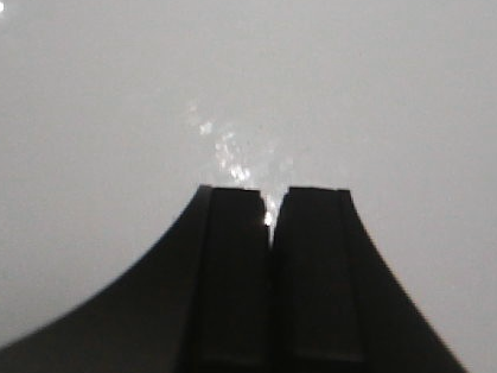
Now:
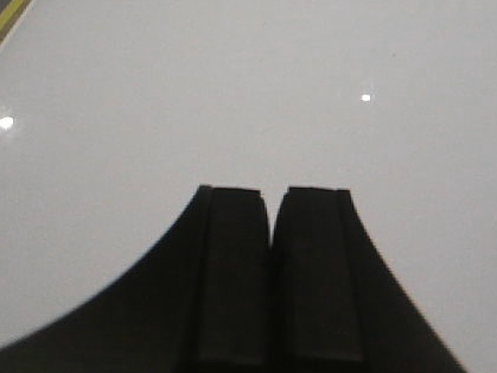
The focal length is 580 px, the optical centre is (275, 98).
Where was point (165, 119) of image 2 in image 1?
[154, 40]
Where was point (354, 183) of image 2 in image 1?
[361, 113]
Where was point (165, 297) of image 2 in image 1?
on the gripper
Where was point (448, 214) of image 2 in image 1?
[463, 148]
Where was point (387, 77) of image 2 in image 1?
out of view
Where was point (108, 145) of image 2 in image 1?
[93, 70]
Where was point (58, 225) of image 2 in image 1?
[43, 162]
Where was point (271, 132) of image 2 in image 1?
[270, 54]
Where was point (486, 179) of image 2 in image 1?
out of view
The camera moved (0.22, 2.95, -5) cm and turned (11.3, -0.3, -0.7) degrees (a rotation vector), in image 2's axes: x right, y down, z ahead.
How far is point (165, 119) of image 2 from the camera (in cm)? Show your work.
In image 1: (154, 40)
Lens distortion: small
Without the rotation = (154, 40) rotated by (-11.3, 0.3, 0.7) degrees = (157, 153)
Disparity in y = 153 - 119 = 34 px
Pixels from centre = 153 - 98 = 55 px
Depth = (focal length * move down - pixels from centre * move ahead) / disparity = (580 * 2.95 - 55 * (-5)) / 34 = (1711 - (-275)) / 34 = 1986 / 34 = 58.4 cm
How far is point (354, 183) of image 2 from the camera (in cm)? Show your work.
In image 1: (361, 113)
Lens distortion: small
Without the rotation = (361, 113) rotated by (-11.3, 0.3, 0.7) degrees = (365, 231)
Disparity in y = 231 - 183 = 48 px
Pixels from centre = 231 - 98 = 133 px
Depth = (focal length * move down - pixels from centre * move ahead) / disparity = (580 * 2.95 - 133 * (-5)) / 48 = (1711 - (-665)) / 48 = 2376 / 48 = 49.5 cm
